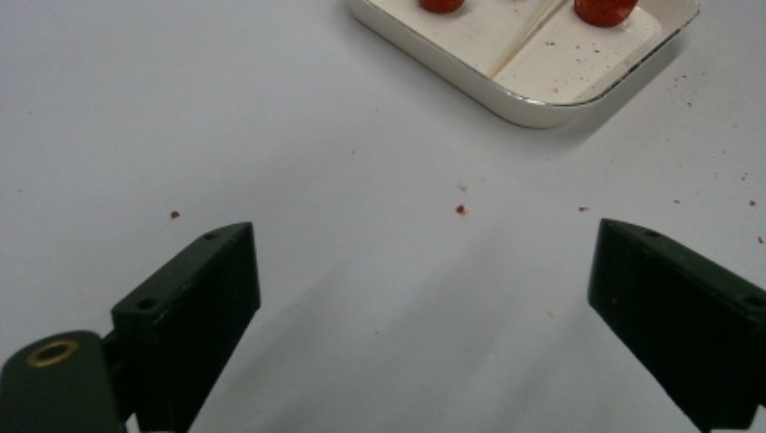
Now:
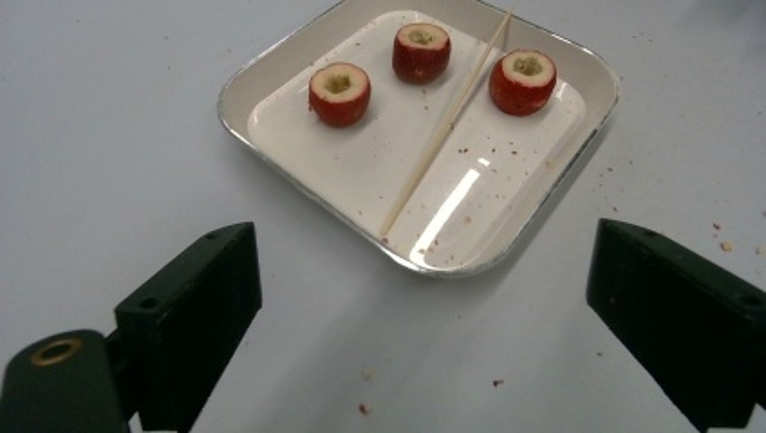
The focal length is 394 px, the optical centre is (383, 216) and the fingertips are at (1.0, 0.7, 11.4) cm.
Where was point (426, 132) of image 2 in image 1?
[516, 26]
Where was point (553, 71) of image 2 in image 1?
out of view
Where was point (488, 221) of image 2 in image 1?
[574, 93]
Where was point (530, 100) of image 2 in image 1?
[616, 5]
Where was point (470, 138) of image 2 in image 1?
[556, 36]
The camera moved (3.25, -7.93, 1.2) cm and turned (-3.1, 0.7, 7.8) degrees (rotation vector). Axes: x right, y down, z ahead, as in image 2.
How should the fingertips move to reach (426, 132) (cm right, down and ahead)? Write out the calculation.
In image 1: (516, 26)
Lens distortion: small
Without the rotation = (516, 26) rotated by (3.1, -0.7, -7.8) degrees = (485, -17)
Shift in y = -17 − 132 = -149 px
Pixels from centre = -17 − 216 = -233 px
Depth = (focal length × move down − pixels from centre × move ahead) ÷ shift = (394 × (-7.93) − (-233) × 1.2) ÷ (-149) = (-3124.42 − (-279.6)) ÷ (-149) = -2844.82 ÷ (-149) = 19.1 cm
Right of the camera = (x − centre x) × depth ÷ focal length = (426 − 383) × 19.1 ÷ 394 = 2.1 cm
Down from the camera = (y − centre y) × depth ÷ focal length = (132 − 216) × 19.1 ÷ 394 = -4.1 cm
From the fingertips = (right, down, depth) − fingertips = (2.1, -4.1, 19.1) − (1.0, 0.7, 11.4) = (1.1, -4.8, 7.7) cm
Would closing now pinch that exact spot? no
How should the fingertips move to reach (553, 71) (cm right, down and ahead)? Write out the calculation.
In image 1: out of view, so can't triangulate
Depth by eye ≈ 18.2 cm
Right of the camera = (x − centre x) × depth ÷ focal length = (553 − 383) × 18.2 ÷ 394 = 7.9 cm
Down from the camera = (y − centre y) × depth ÷ focal length = (71 − 216) × 18.2 ÷ 394 = -6.7 cm
From the fingertips = (right, down, depth) − fingertips = (7.9, -6.7, 18.2) − (1.0, 0.7, 11.4) = (6.9, -7.4, 6.8) cm
Would closing now pinch that exact spot? no
